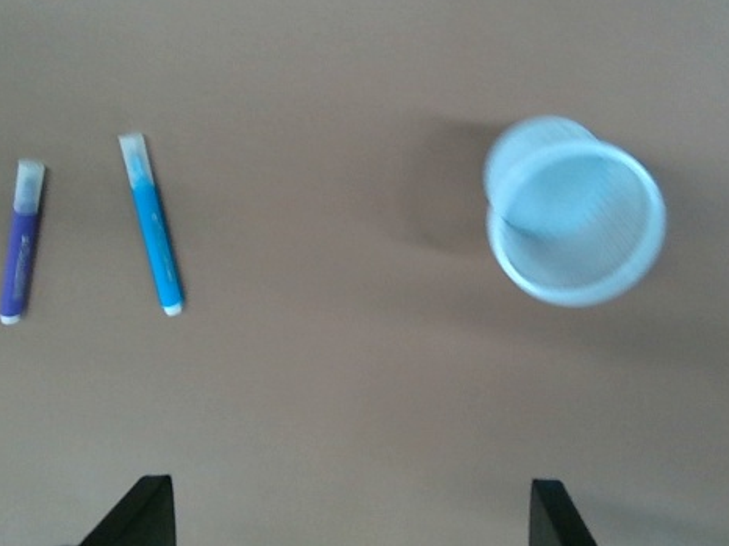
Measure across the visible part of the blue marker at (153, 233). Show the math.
Physical size ~ 13.5 cm
Edge pixels: (129, 133), (174, 314)
Apparent size = sqrt((174 - 129)**2 + (314 - 133)**2) = 187 px
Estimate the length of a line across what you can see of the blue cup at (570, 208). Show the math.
Physical size ~ 8.8 cm
Edge pixels: (523, 289), (608, 145)
Apparent size = sqrt((608 - 523)**2 + (289 - 145)**2) = 167 px
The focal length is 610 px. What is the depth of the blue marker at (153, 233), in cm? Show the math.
Depth = focal length * physical size / apparent size = 610 * 13.5 / 187 = 44.0 cm
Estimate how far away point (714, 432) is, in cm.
49.0
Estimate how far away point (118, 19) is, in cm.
38.1
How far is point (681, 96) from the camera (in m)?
0.385
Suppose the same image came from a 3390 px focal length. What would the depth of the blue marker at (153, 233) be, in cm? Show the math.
Depth = focal length * physical size / apparent size = 3390 * 13.5 / 187 = 244.7 cm
